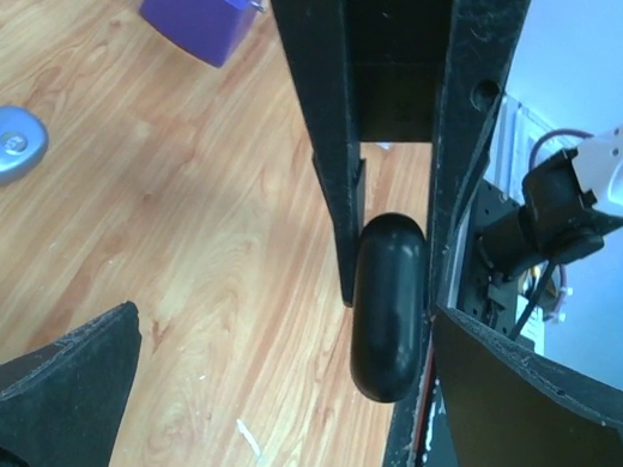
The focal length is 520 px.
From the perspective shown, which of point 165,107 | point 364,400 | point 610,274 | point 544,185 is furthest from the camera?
point 610,274

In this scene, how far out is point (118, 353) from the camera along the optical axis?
0.13 metres

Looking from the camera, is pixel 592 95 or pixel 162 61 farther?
pixel 592 95

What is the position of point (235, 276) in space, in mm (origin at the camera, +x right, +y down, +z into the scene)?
(-62, 35, 416)

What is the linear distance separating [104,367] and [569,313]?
2.002 ft

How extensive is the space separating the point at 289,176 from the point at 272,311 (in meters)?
0.14

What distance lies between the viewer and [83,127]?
0.41 metres

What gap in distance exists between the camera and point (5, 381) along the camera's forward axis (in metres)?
0.09

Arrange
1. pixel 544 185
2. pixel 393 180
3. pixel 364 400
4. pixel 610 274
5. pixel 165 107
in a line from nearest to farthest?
pixel 364 400 < pixel 165 107 < pixel 544 185 < pixel 393 180 < pixel 610 274

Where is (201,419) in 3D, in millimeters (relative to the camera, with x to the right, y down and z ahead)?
(-76, 129, 351)

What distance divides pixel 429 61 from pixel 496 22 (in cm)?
3.8

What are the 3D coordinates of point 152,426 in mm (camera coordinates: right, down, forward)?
(-105, 128, 333)

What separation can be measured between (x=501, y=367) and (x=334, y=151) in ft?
0.33

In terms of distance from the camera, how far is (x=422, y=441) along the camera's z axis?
0.44 metres

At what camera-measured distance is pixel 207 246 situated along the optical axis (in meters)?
0.42

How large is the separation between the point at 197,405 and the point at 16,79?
287mm

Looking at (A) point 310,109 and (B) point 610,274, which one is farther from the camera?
(B) point 610,274

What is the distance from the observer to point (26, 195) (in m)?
0.36

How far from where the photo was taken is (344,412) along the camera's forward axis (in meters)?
0.41

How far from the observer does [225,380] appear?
37.3cm

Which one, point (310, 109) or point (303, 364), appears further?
point (303, 364)

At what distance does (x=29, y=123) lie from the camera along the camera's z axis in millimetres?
359
